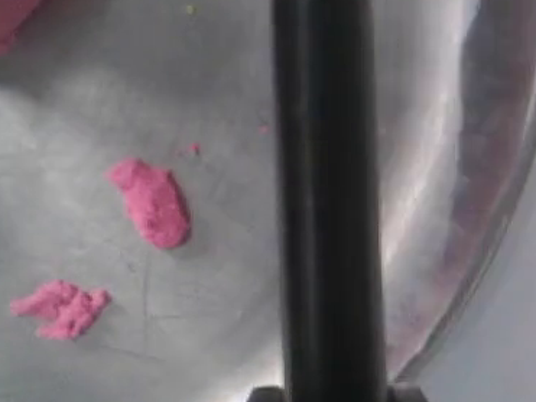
How wide should I open the fingers to get around the pink dough at (156, 206), in centimeters? Answer in a sentence.
To grasp the pink dough at (156, 206), the gripper must open about 1.3 cm.

How long does the pink dough at (156, 206) measure from end to end, in centimeters? Answer in a sentence.
A ruler laid along the pink dough at (156, 206) would read about 2.2 cm.

what depth is the pink dough at (156, 206) at
[centimeters] Answer in a sentence.
The estimated depth of the pink dough at (156, 206) from the camera is 16.4 cm.

